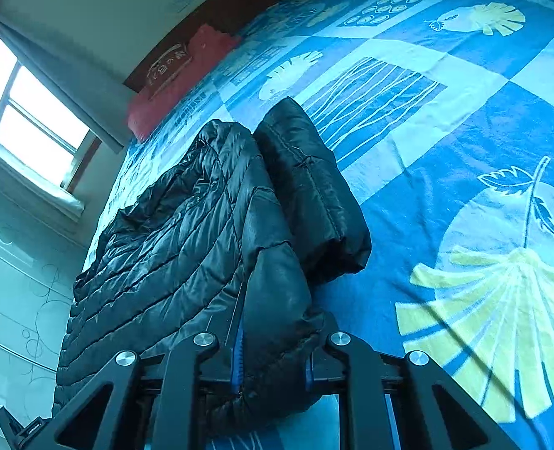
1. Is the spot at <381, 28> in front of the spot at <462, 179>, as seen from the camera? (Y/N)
N
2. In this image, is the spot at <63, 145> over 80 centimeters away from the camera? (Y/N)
Y
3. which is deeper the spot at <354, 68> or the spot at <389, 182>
the spot at <354, 68>
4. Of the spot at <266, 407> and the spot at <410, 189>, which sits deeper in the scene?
the spot at <410, 189>
